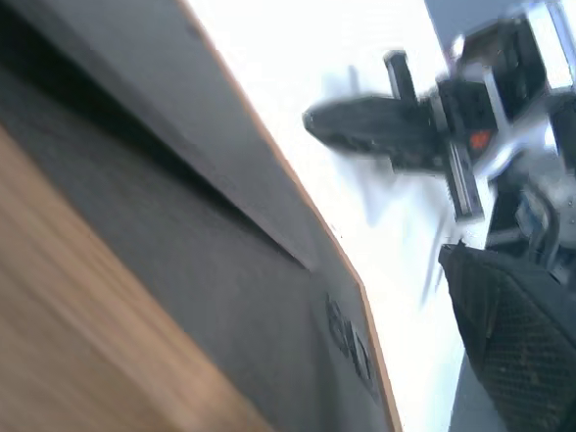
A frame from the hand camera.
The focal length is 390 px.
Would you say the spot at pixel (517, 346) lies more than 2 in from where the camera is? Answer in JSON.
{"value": true}
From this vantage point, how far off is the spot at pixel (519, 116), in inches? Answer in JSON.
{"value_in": 7.3}
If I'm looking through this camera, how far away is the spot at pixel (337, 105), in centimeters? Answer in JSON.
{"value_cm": 20.2}
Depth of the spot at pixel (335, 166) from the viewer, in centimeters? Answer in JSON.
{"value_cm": 21.0}
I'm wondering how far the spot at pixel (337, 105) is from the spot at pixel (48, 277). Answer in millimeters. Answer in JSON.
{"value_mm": 175}
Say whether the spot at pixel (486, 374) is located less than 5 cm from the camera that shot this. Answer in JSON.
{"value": false}
